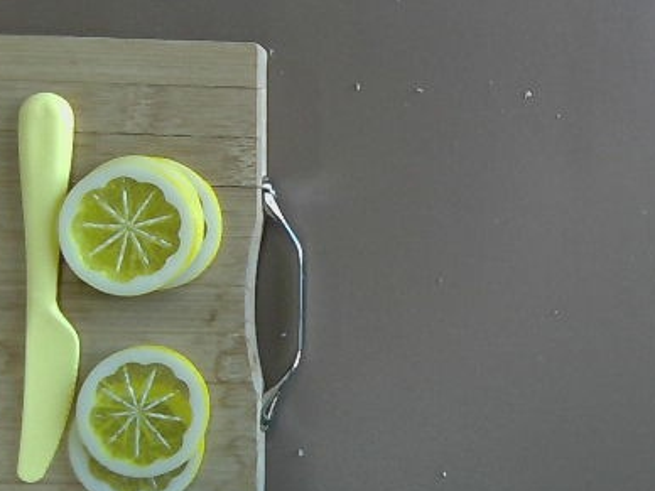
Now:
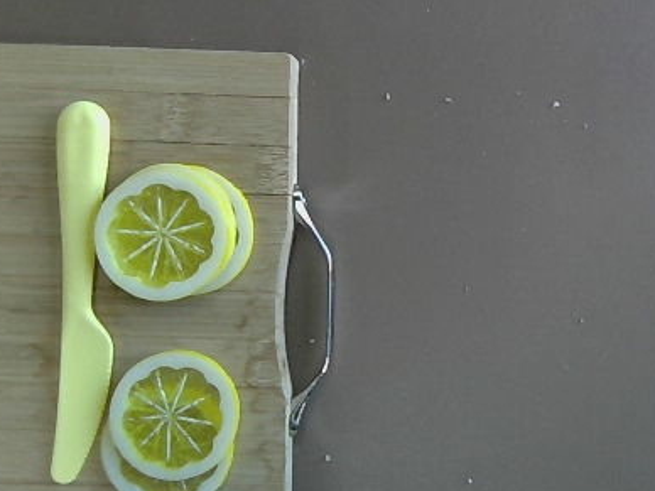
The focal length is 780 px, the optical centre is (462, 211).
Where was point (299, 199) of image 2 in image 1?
[268, 192]
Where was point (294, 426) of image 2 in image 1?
[266, 420]
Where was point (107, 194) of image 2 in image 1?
[71, 188]
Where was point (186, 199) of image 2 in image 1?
[152, 192]
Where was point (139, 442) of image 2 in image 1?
[107, 439]
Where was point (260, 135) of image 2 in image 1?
[228, 127]
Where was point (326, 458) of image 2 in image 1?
[299, 452]
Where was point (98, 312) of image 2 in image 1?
[64, 308]
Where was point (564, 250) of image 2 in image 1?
[538, 241]
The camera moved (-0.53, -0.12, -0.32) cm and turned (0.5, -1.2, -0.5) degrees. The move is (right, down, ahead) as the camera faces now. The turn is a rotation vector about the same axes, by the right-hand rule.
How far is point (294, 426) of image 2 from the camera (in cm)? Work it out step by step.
In image 1: (266, 420)
Lens distortion: small
Without the rotation = (266, 420) rotated by (-0.5, 1.2, 0.5) degrees = (281, 425)
Disparity in x = 281 − 294 = -13 px
Pixels from centre = 281 − 462 = -181 px
Depth = (focal length × move right − pixels from centre × move ahead) / disparity = (780 × (-0.53) − (-181) × (-0.32)) / (-13) = (-413.4 − 57.92) / (-13) = -471.32 / (-13) = 36.3 cm
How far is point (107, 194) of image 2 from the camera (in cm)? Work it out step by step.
In image 1: (71, 188)
Lens distortion: small
Without the rotation = (71, 188) rotated by (-0.5, 1.2, 0.5) degrees = (92, 192)
Disparity in x = 92 − 107 = -15 px
Pixels from centre = 92 − 462 = -370 px
Depth = (focal length × move right − pixels from centre × move ahead) / disparity = (780 × (-0.53) − (-370) × (-0.32)) / (-15) = (-413.4 − 118.4) / (-15) = -531.8 / (-15) = 35.5 cm
